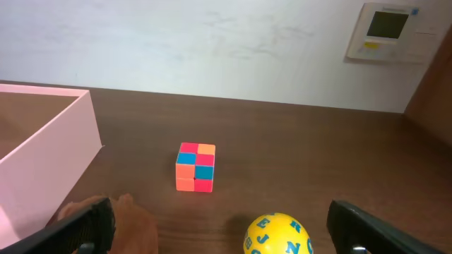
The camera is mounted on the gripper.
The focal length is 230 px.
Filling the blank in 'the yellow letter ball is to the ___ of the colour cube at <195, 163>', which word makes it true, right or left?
right

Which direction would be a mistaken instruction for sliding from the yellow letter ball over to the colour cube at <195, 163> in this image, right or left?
right

